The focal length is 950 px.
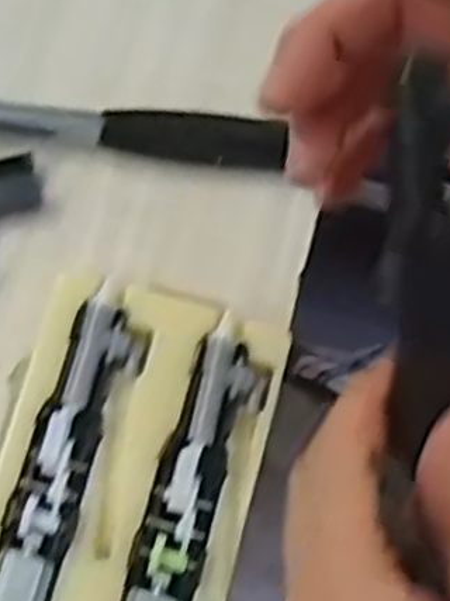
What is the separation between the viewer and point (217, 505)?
33.3cm

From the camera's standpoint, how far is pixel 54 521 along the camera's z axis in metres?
0.32

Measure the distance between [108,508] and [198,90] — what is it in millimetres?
177

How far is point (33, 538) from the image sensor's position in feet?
1.05

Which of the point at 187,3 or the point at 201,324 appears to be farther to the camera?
the point at 187,3

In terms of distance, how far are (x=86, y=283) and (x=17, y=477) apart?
75 millimetres

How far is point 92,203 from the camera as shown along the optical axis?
0.38 metres

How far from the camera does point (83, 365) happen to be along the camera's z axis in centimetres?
33.6

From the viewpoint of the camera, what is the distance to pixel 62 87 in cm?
39.8

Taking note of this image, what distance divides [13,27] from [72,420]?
0.577ft

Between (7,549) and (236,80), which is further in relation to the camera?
(236,80)

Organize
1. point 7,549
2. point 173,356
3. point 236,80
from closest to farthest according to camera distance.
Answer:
1. point 7,549
2. point 173,356
3. point 236,80

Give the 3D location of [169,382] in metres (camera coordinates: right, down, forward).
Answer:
(-0.021, 0.030, 0.345)

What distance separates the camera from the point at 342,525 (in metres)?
0.23

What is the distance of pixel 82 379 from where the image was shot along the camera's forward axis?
13.23 inches

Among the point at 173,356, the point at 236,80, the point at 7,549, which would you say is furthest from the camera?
the point at 236,80

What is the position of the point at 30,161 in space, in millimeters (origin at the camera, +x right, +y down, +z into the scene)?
(-79, -56, 376)

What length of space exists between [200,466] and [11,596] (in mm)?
77

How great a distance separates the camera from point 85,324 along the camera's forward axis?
34.2cm

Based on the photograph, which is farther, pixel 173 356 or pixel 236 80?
pixel 236 80

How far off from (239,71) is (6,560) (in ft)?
0.70

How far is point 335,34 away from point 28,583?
7.82 inches

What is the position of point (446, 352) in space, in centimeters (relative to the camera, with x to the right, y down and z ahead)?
(5.8, 1.4, 25.7)
